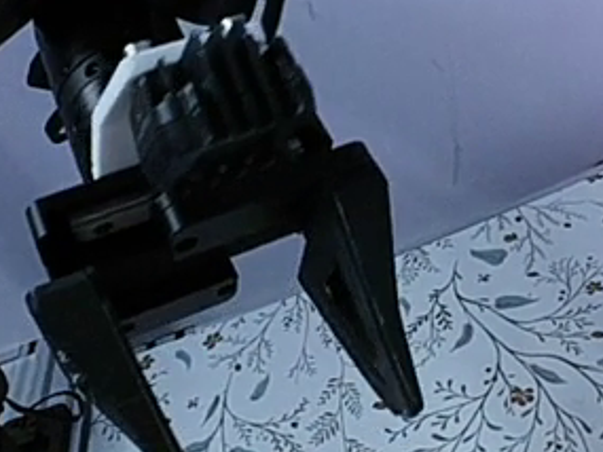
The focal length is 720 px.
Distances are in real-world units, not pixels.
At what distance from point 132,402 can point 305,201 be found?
84 millimetres

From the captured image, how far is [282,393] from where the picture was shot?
511 mm

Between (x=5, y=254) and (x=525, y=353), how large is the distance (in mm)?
467

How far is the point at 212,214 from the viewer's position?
21.5 cm

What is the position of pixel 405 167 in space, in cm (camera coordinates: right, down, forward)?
(9.3, -5.2, 64.3)

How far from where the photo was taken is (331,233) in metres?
0.231

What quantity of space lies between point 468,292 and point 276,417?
169 mm

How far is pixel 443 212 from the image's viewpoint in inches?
26.37

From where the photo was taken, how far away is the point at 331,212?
0.743 ft

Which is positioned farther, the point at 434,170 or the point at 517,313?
the point at 434,170

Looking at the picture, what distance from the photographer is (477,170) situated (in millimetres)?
653

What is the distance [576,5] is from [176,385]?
468mm

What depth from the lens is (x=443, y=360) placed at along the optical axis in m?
0.481

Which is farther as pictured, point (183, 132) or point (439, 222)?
point (439, 222)

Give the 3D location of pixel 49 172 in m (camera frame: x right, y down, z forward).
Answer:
(-0.221, -0.044, 0.607)

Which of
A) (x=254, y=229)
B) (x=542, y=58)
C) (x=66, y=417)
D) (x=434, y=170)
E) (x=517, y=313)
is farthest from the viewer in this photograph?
(x=434, y=170)

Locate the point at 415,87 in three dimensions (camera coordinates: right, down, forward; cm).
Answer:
(9.8, -11.9, 60.6)

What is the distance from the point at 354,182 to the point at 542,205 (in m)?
0.397

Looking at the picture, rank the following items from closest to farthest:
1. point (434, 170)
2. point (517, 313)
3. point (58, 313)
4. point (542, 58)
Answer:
point (58, 313) → point (517, 313) → point (542, 58) → point (434, 170)

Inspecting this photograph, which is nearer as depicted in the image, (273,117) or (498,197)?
(273,117)

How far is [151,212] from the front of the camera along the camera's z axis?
0.221m

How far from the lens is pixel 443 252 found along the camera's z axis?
57.6cm

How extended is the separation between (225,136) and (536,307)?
0.389 meters
